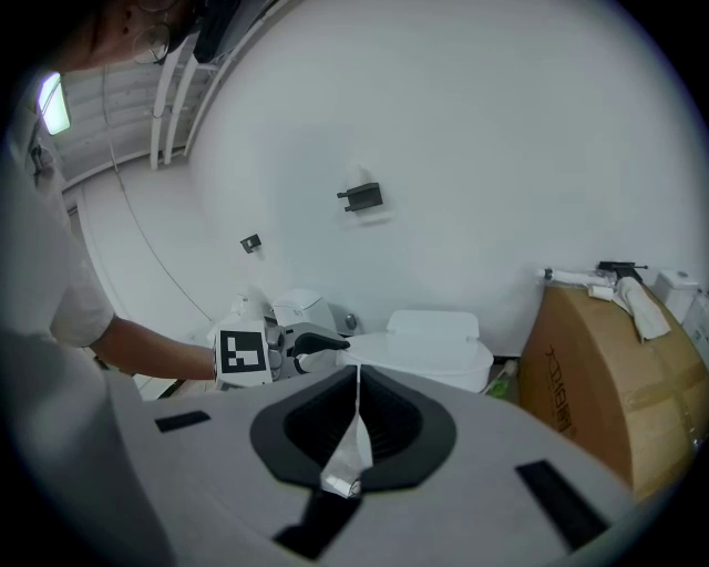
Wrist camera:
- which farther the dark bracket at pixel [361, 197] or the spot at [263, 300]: the spot at [263, 300]
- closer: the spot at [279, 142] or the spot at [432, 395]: the spot at [432, 395]
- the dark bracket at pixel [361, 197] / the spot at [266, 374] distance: 29.0 inches
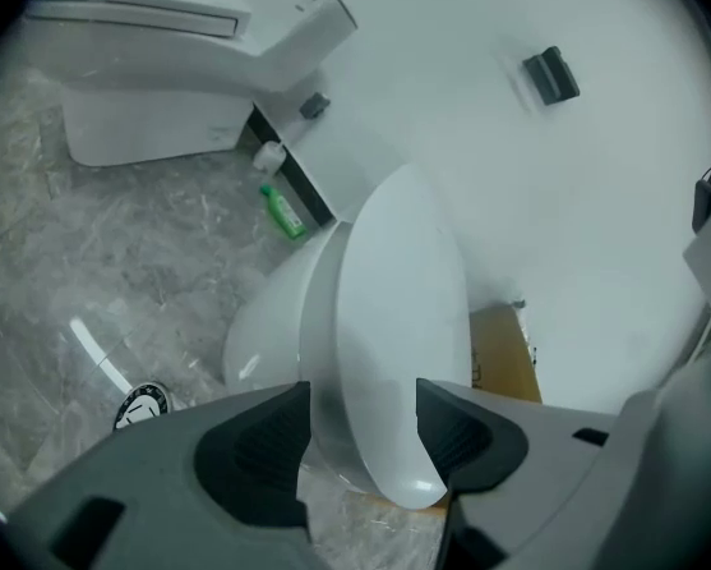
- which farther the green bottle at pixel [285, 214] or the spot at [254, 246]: the green bottle at pixel [285, 214]
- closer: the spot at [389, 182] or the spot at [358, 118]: the spot at [389, 182]
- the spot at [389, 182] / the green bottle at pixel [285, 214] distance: 20.5 inches
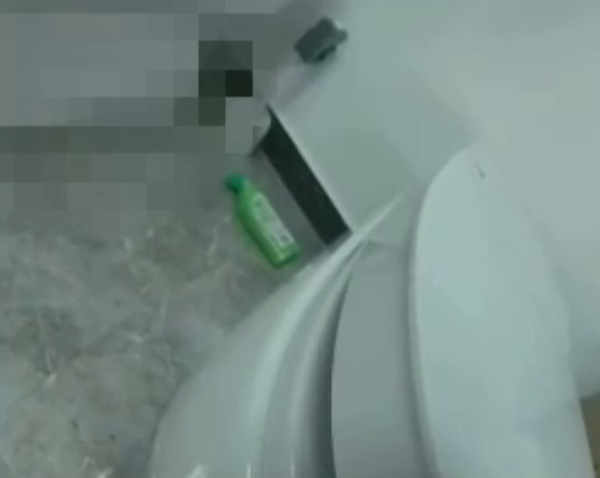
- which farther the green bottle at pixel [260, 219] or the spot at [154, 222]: the green bottle at pixel [260, 219]
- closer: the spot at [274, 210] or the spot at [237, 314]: the spot at [237, 314]
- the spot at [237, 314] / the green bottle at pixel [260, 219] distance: 8.6 inches
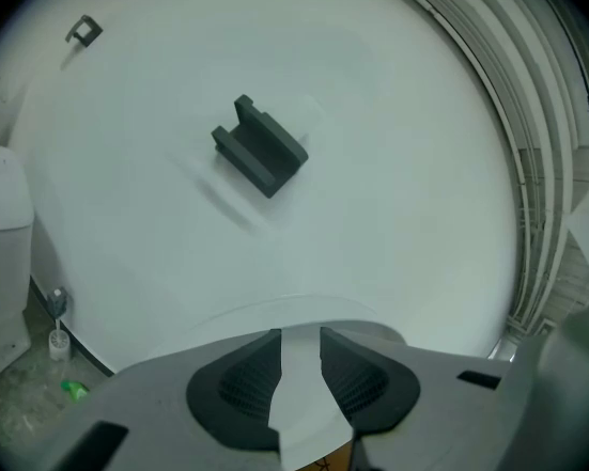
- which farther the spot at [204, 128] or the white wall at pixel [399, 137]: the white wall at pixel [399, 137]
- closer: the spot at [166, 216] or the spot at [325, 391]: the spot at [166, 216]
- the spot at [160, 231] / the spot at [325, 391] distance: 31.0 inches
